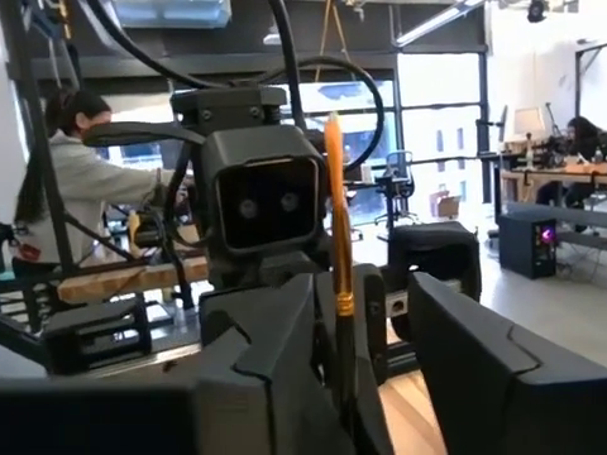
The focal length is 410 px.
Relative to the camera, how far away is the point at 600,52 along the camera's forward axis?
381.2 cm

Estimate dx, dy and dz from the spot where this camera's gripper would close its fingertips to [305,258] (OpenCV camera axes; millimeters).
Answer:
(-17, -4, 80)

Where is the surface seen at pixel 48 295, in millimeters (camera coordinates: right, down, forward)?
(-919, 245, 1542)

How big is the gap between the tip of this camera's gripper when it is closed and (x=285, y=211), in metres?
0.084

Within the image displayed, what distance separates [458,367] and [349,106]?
16.900 ft

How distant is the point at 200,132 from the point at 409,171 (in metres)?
5.092

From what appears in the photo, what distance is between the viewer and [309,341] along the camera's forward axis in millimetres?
97

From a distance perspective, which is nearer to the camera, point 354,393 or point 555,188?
point 354,393

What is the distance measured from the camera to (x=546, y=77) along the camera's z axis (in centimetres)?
473.7

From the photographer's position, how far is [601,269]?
10.213ft

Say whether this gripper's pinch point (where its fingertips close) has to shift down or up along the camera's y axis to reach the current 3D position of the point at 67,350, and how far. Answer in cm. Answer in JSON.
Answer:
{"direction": "down", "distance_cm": 2.9}

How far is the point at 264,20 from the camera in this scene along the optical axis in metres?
4.593

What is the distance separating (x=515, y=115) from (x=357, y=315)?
163.63 inches

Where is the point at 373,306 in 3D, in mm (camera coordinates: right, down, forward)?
(29, 32, 168)

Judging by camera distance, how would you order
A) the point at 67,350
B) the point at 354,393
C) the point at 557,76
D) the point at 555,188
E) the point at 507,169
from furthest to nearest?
the point at 557,76, the point at 507,169, the point at 555,188, the point at 67,350, the point at 354,393

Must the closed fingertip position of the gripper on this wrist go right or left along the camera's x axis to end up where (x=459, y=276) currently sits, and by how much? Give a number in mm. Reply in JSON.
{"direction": "right", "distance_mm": 58}

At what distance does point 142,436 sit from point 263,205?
14.6 centimetres

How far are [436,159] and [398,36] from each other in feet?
5.137

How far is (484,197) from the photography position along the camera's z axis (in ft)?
16.478

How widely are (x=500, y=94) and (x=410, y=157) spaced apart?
1.303m

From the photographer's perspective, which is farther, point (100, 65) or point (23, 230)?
point (100, 65)

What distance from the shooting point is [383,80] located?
4.982m

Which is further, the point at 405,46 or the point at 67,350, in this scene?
the point at 405,46

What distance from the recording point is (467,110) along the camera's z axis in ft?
16.698

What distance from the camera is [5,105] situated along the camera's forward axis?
3.543m

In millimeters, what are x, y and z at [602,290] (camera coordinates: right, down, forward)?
(2182, 458, 2845)

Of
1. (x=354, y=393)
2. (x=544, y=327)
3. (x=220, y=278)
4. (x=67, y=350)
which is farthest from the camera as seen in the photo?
(x=544, y=327)
